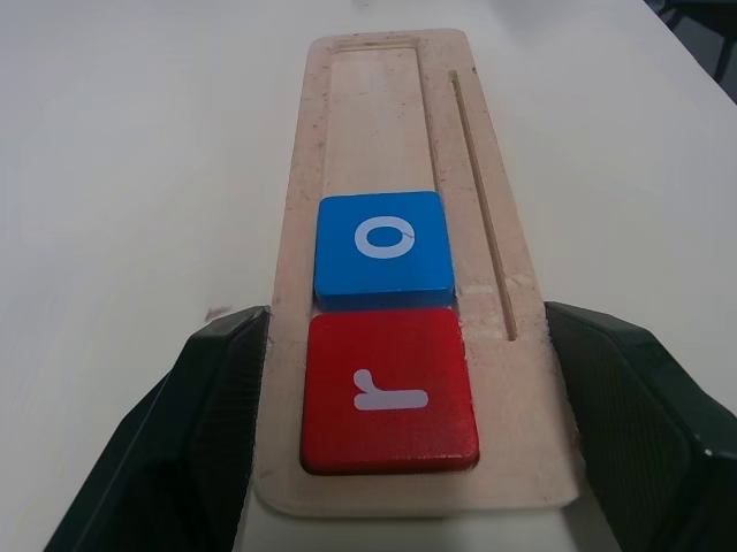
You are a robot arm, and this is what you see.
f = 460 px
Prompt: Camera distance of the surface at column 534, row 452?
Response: 85 millimetres

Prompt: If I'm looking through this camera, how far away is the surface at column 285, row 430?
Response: 87 millimetres

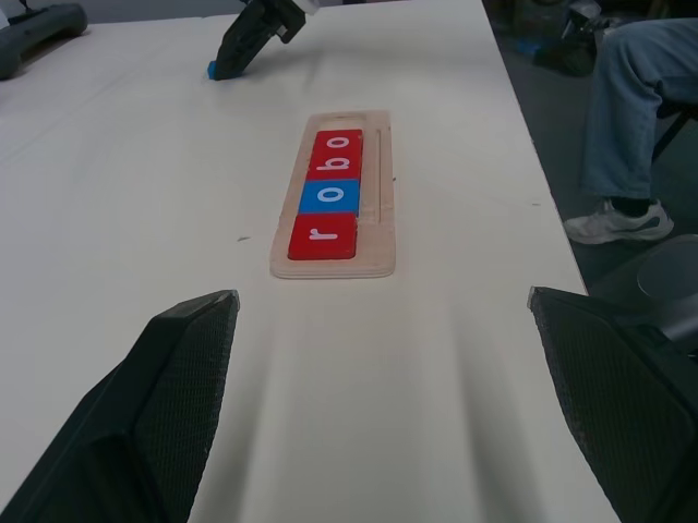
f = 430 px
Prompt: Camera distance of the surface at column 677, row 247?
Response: 356 millimetres

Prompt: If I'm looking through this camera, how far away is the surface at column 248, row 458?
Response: 149 millimetres

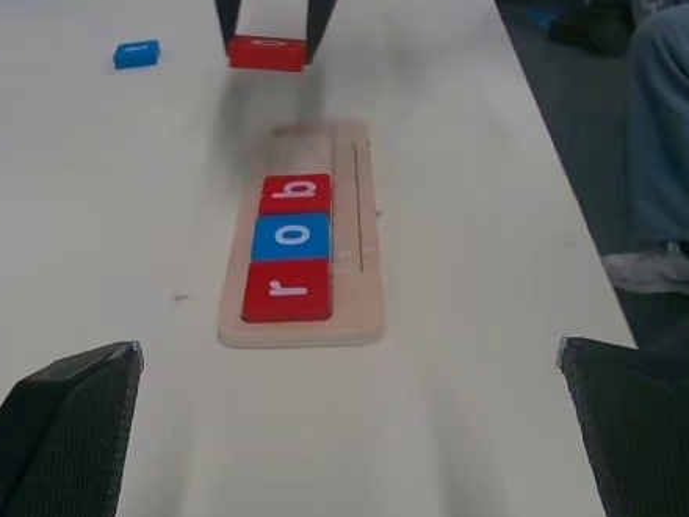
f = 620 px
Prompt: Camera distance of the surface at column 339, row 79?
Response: 414 millimetres

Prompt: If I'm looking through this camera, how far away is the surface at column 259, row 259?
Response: 251 millimetres

